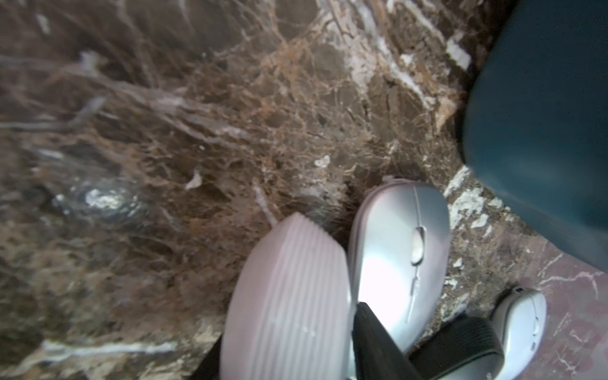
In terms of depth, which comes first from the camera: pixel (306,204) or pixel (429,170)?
Pixel (306,204), I think.
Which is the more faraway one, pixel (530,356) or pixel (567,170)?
I think pixel (530,356).
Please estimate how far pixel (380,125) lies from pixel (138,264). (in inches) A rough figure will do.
I get 4 inches.
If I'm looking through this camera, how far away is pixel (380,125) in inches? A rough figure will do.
About 4 inches from the camera.
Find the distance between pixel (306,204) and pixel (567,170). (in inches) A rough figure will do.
Close to 4 inches.
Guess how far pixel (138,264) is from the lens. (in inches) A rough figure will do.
3 inches from the camera.
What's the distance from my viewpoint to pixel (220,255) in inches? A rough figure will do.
About 4 inches.
